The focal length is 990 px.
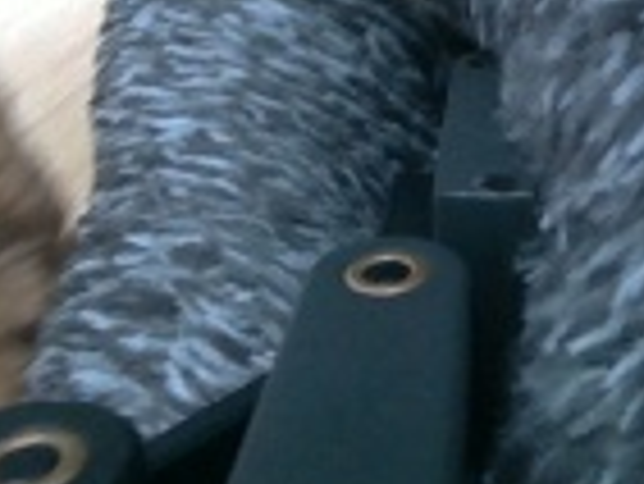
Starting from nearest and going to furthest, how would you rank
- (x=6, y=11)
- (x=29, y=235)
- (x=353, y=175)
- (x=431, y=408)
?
(x=431, y=408)
(x=353, y=175)
(x=29, y=235)
(x=6, y=11)

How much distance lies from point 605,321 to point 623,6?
26 millimetres

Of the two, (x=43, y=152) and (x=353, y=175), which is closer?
(x=353, y=175)

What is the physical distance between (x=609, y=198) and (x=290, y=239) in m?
0.063

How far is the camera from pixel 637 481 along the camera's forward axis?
72 mm

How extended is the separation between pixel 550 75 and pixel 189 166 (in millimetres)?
76

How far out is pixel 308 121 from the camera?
147 mm

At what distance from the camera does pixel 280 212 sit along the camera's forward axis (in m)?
0.137

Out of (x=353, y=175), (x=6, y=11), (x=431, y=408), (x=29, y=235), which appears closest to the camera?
(x=431, y=408)

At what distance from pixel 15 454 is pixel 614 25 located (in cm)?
5.3

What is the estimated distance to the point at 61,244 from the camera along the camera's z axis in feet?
0.771

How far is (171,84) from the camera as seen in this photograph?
0.160 meters

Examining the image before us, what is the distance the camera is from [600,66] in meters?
0.078

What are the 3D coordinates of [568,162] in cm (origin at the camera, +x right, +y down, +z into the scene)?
(2.0, -0.6, 8.0)

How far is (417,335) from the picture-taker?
7.2 cm

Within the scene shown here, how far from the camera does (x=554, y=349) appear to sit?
3.08 inches

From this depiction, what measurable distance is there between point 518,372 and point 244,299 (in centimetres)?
5.2

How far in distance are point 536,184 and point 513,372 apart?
16 millimetres

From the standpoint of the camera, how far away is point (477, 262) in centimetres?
8.6

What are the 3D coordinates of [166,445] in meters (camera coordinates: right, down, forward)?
(-0.011, 0.015, 0.078)

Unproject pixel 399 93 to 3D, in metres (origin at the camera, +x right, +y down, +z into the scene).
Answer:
(0.012, -0.022, 0.148)

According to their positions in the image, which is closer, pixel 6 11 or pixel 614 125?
pixel 614 125

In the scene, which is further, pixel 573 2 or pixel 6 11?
pixel 6 11
